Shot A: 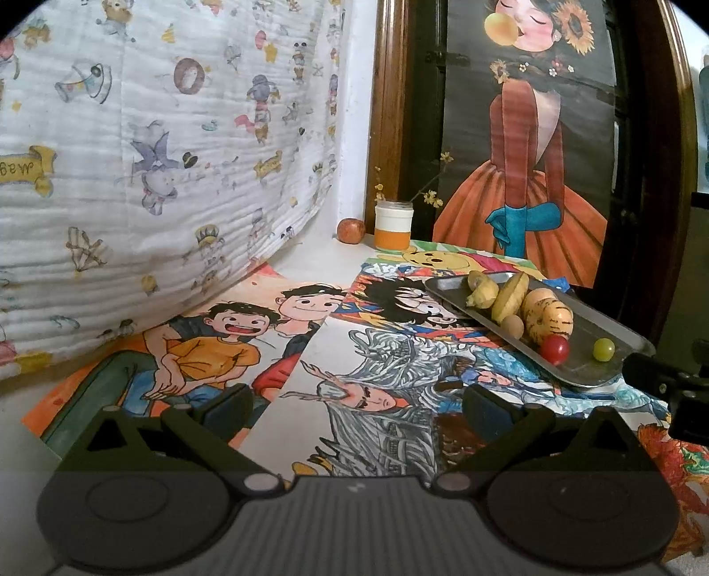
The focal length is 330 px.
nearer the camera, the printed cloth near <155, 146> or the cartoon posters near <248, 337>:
the printed cloth
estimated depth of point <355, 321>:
13.0 in
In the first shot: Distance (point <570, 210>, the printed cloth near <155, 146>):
42.3 in
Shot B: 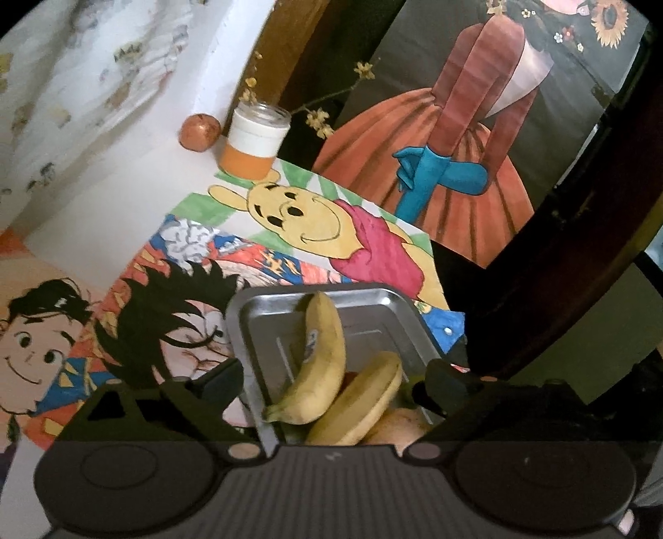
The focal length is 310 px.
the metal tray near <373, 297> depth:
13.1 in
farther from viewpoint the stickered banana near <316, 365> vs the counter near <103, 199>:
the counter
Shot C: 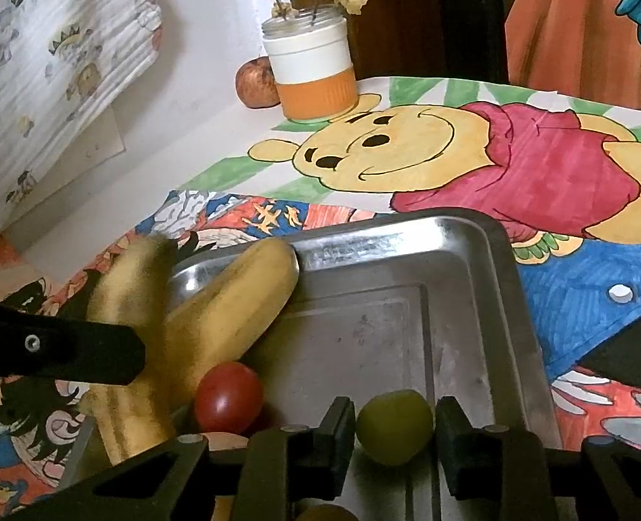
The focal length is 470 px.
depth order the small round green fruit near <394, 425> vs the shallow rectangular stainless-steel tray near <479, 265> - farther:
the shallow rectangular stainless-steel tray
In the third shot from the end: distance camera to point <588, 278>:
35.9 in
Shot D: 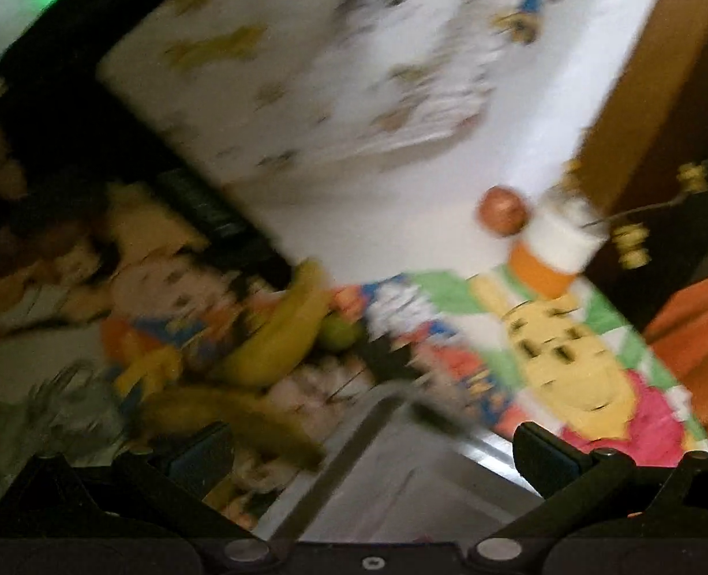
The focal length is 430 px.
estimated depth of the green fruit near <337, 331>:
11.9 in
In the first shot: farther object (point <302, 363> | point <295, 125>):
point <295, 125>
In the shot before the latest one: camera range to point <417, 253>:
9.5 in
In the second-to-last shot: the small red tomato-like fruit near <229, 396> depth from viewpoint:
6.9 in
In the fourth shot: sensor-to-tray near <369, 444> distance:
10.1 in
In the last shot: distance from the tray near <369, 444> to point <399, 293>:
6.1 in
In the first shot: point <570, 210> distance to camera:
33.6 in
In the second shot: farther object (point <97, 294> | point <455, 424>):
point <97, 294>
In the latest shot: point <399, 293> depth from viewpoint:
14.9 in
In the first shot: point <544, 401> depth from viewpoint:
8.8 in
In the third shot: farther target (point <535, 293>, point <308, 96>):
point <308, 96>
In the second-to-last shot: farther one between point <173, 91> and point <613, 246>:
point <173, 91>
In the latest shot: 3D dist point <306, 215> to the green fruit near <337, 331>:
6.5 in
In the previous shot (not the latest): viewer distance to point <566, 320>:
7.1 in
